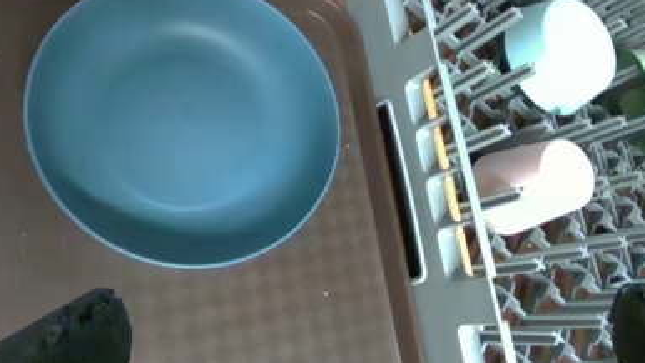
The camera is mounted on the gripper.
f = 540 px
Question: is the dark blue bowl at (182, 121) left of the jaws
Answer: Yes.

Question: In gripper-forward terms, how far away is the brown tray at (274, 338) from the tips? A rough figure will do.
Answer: About 21 cm along the axis.

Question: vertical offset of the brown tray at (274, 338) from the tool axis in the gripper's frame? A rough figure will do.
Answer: The up/down move of the end effector in its own frame that lines it up with the brown tray at (274, 338) is 23 cm down.

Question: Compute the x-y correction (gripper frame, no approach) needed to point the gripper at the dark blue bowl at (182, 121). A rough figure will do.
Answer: Move the gripper 13 cm to the left and 10 cm down.

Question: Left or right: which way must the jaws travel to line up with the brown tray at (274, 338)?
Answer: Left!

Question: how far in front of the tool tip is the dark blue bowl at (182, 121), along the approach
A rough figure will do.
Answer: I'd say 28 cm.

